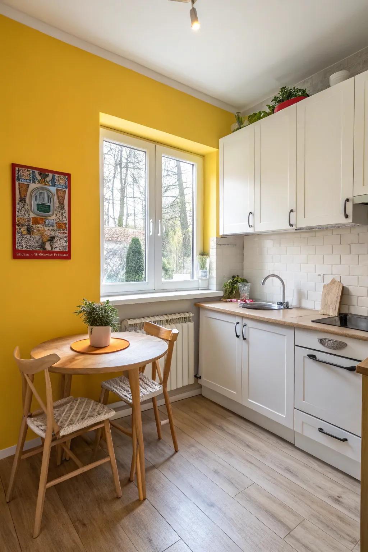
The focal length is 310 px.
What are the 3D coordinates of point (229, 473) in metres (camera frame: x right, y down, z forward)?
(0.29, 1.24, 1.95)

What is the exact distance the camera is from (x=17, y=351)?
168 cm

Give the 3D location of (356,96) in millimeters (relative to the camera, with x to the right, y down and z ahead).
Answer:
(1116, -1160, 2008)

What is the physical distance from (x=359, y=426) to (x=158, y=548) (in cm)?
125

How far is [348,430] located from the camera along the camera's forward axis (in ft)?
6.11

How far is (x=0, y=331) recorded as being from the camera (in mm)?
2004

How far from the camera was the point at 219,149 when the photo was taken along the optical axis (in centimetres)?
316

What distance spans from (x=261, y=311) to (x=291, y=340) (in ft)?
1.38

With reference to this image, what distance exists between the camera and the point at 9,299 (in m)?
2.03

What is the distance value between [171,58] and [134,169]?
36.1 inches

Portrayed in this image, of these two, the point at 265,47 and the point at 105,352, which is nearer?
the point at 105,352

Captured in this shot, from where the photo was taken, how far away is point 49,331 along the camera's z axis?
86.7 inches

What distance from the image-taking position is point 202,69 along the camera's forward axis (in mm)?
2629

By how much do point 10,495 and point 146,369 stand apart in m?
1.19

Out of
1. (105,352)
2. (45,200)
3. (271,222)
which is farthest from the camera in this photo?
(271,222)

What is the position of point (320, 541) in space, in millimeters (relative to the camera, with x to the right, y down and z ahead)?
(648, 1262, 1478)

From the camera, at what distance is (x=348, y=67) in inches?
93.7

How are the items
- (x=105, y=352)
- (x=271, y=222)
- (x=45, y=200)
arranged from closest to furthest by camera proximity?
(x=105, y=352) < (x=45, y=200) < (x=271, y=222)

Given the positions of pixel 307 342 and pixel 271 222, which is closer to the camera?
pixel 307 342

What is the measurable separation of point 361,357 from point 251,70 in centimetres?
239

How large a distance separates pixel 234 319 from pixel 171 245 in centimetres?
100

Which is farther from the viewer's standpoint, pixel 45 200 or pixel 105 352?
pixel 45 200

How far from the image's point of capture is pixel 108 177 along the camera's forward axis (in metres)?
2.70
